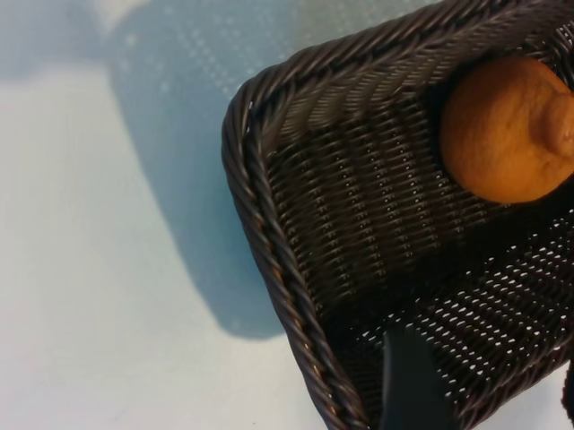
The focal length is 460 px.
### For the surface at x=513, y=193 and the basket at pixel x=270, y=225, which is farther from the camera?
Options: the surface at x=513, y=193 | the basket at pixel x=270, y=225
the surface at x=513, y=193

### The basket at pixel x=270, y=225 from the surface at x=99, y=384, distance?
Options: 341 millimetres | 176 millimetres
176 millimetres

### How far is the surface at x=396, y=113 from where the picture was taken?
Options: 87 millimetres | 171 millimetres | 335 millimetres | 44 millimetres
335 millimetres

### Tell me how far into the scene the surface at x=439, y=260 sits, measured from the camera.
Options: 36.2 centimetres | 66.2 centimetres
36.2 centimetres

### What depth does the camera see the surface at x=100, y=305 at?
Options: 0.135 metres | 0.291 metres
0.291 metres

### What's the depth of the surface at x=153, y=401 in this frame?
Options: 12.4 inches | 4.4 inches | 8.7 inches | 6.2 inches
12.4 inches

